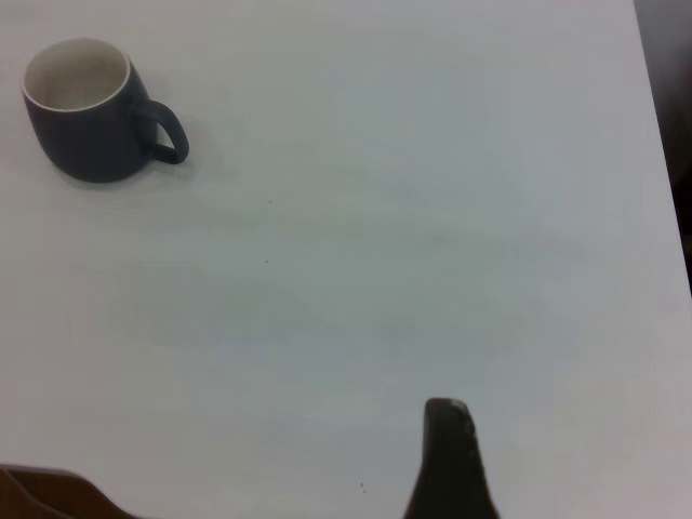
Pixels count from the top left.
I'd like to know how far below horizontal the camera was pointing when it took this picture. 61°.
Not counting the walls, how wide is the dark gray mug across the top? 77 millimetres.
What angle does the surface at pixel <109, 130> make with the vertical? 1°.
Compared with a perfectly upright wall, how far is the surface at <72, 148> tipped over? 1°.
